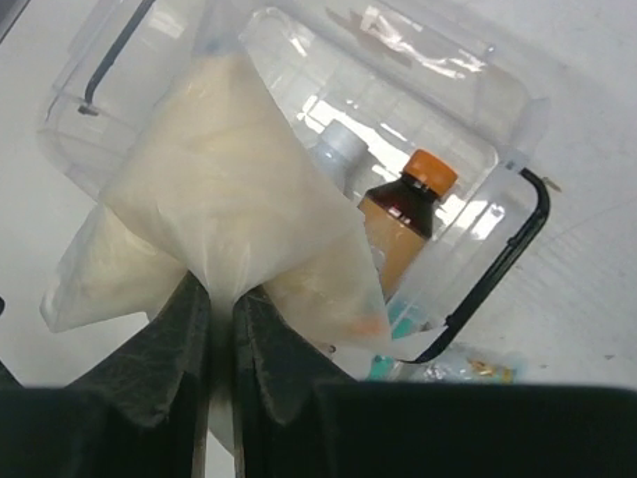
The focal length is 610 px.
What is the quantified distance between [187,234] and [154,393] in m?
0.055

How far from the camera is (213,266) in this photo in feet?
0.399

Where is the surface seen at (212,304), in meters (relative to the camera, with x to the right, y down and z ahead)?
(-0.022, 0.013, 0.123)

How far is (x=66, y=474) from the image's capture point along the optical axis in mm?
34

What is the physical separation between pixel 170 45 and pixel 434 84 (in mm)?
187

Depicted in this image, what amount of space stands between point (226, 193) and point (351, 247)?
0.111 feet

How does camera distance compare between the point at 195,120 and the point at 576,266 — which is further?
the point at 576,266

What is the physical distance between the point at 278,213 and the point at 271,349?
1.61 inches

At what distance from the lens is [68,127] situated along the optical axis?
1.435 ft

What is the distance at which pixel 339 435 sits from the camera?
0.119ft

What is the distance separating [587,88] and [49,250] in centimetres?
37.7

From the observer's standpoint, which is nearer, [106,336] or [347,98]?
[347,98]

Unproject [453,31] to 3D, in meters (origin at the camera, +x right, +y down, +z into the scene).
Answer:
(0.083, -0.129, 0.385)

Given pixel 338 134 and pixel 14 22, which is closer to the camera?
pixel 338 134

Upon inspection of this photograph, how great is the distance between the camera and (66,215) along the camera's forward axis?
436 mm

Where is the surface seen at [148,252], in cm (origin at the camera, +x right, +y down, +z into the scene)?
(-4.0, 0.3, 13.9)

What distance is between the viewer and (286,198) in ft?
0.427

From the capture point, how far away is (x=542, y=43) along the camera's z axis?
1.227 ft

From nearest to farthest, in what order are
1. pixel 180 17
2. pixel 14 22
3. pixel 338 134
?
pixel 338 134 < pixel 180 17 < pixel 14 22

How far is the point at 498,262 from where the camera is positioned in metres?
0.309

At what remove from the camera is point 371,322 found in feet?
0.512

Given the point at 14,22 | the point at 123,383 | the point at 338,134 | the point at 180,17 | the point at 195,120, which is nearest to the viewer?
the point at 123,383

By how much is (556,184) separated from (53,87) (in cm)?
35.6
